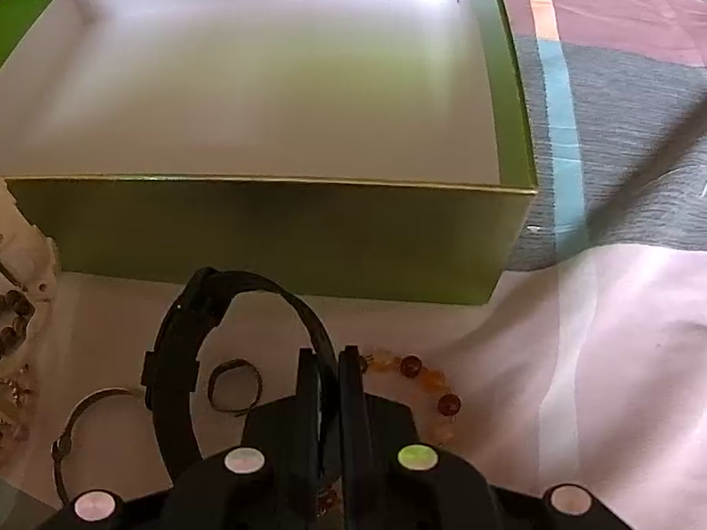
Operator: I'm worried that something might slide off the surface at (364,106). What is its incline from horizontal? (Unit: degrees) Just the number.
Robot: 1
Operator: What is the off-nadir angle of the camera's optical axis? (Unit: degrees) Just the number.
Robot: 27
